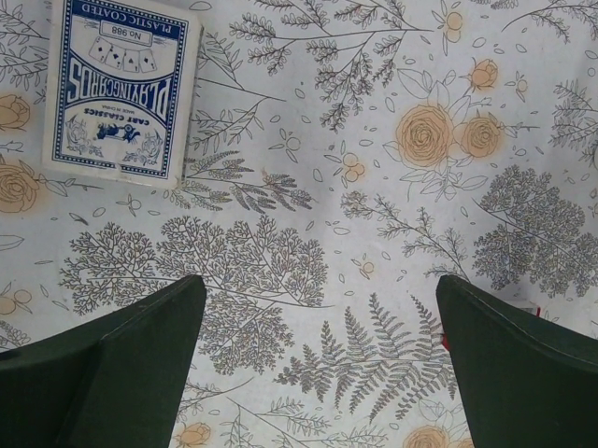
How far off is the surface at x=111, y=324 from whoever took this picture?
[A] 96 mm
[B] 240 mm
[C] 152 mm
A
Estimate how far from the lens the surface at x=55, y=339 is.
[A] 87 mm
[B] 179 mm
A
How far is it from the surface at x=80, y=270 over to the surface at x=462, y=168?
[A] 244 mm
[B] 377 mm
[C] 583 mm
[D] 902 mm
A
How distant is the surface at x=111, y=324 from the surface at x=221, y=207?
[A] 151 mm
[B] 15 mm
[C] 33 mm
[D] 70 mm
A
How much distance separates the camera from the surface at x=462, y=168?
[A] 156 mm
[B] 262 mm
[C] 93 mm
B
Please verify whether the lens is less than 600 mm from the surface at x=227, y=349.
[A] No
[B] Yes
B
